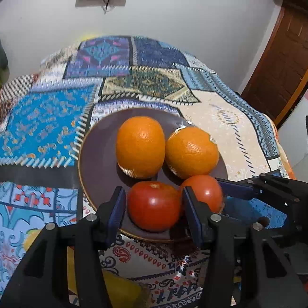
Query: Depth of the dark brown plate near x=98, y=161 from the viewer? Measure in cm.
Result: 15.9
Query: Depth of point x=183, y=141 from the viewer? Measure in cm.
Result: 15.3
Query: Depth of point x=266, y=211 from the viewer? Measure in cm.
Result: 17.7
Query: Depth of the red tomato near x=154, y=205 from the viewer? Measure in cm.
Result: 10.4
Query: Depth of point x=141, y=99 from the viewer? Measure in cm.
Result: 27.4
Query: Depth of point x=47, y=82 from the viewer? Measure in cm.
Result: 28.6
